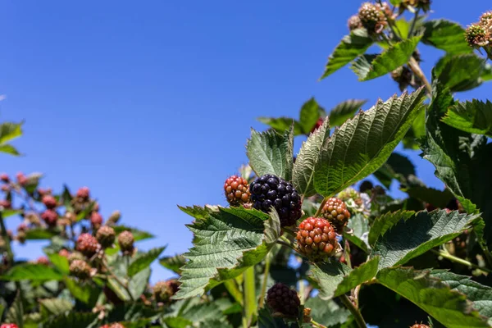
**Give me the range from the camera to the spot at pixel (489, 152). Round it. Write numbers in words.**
thirty-seven centimetres

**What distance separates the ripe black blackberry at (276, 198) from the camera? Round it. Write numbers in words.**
thirty centimetres

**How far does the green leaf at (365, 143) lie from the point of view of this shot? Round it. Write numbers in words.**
thirty centimetres

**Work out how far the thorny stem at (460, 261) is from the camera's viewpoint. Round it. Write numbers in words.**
thirty-seven centimetres

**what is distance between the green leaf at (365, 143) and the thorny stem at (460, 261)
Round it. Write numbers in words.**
eleven centimetres

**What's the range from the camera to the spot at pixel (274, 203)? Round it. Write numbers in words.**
twenty-nine centimetres

